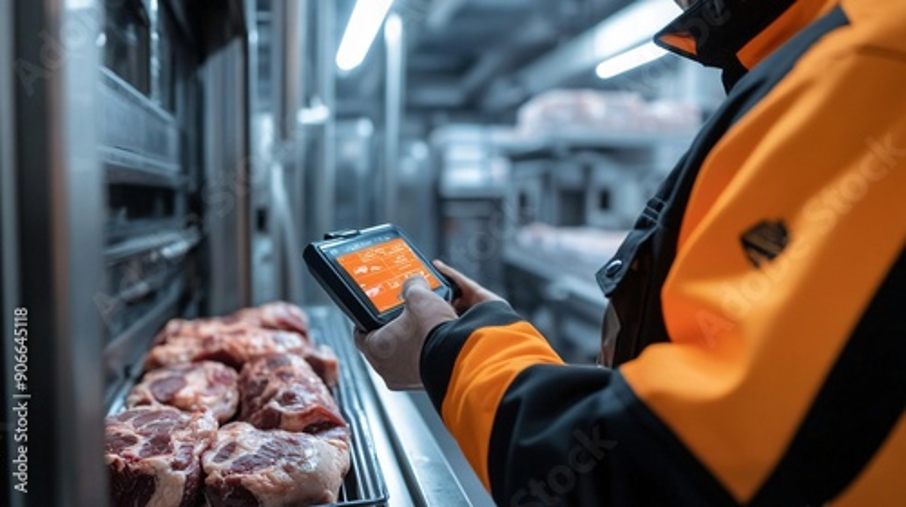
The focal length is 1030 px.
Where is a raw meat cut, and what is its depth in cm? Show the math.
Pixel: (191, 388)
Edges: (133, 388), (238, 390)
Size in the image = sqrt((238 - 133)^2 + (390 - 388)^2) = 105 px
Real size: about 14.0 cm
Depth = focal length * real size / size in the image = 1030 * 14.0 / 105 = 137.3 cm
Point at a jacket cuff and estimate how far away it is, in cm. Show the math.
Pixel: (453, 343)
Edges: (423, 382), (497, 301)
Size in the image = sqrt((497 - 423)^2 + (382 - 301)^2) = 110 px
Real size: about 10.9 cm
Depth = focal length * real size / size in the image = 1030 * 10.9 / 110 = 102.1 cm
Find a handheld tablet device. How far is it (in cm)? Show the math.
Pixel: (370, 272)
Edges: (305, 261), (453, 286)
Size in the image = sqrt((453 - 305)^2 + (286 - 261)^2) = 150 px
Real size: about 16.7 cm
Depth = focal length * real size / size in the image = 1030 * 16.7 / 150 = 114.7 cm
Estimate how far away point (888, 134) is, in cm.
83.7
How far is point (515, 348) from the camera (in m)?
0.978
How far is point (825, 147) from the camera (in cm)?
83.3
